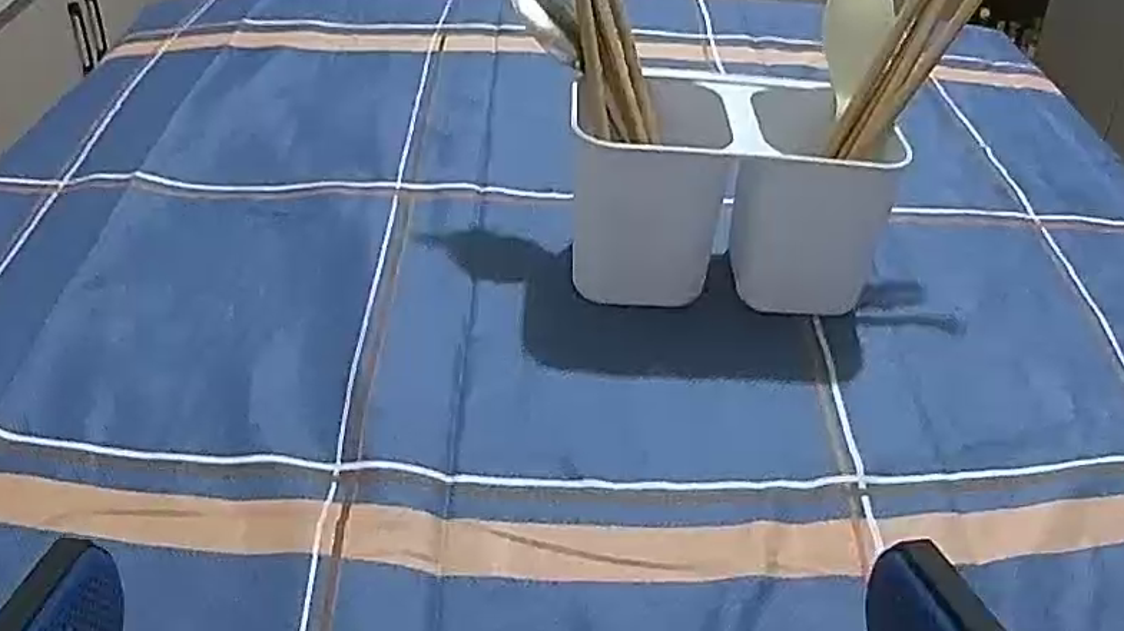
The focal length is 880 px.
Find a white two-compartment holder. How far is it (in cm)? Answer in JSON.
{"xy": [808, 219], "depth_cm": 38.1}
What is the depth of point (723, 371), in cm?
39.6
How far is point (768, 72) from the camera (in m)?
0.633
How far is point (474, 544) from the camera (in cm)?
32.4
